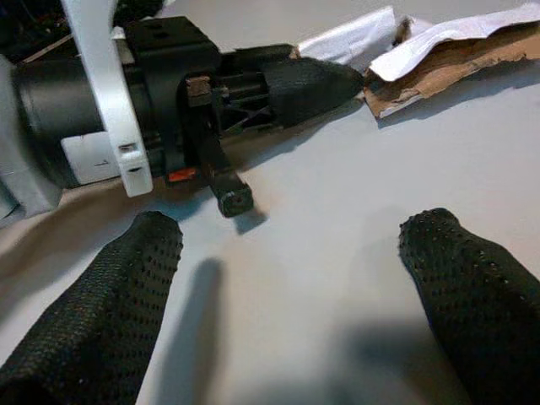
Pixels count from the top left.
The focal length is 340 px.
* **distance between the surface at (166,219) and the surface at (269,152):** 3.1 inches.
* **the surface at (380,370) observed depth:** 3.4 inches.
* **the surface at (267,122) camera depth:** 5.8 inches.
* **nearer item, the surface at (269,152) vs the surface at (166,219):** The surface at (166,219).
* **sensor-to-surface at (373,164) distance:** 5.4 inches.
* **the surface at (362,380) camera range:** 3.4 inches.
